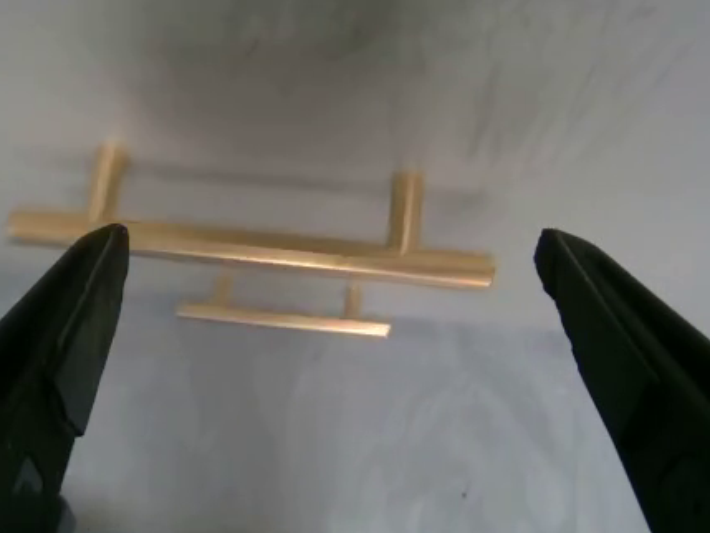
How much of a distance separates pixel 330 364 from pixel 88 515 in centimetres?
28.7

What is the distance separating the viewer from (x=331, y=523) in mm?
548

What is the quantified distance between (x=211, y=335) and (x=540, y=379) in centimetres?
35.0

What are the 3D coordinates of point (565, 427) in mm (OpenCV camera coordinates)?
(214, 166, 589)

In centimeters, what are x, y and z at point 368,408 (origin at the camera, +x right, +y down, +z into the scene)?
(1.2, 14.7, 57.1)

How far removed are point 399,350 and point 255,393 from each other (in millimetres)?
158

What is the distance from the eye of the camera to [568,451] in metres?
0.585

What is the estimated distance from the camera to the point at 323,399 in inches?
22.39

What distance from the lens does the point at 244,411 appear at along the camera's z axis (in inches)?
22.04

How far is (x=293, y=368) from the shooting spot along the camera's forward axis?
0.572 metres

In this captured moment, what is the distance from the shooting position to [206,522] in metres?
0.536

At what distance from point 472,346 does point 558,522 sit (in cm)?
18.9

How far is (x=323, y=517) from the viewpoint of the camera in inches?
21.60

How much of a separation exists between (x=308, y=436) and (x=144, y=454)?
170mm

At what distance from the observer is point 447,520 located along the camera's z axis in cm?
56.0

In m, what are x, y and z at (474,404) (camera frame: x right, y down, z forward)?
(0.121, 0.143, 0.583)

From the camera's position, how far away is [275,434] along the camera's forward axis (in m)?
0.558

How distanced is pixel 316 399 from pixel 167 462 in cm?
16.6
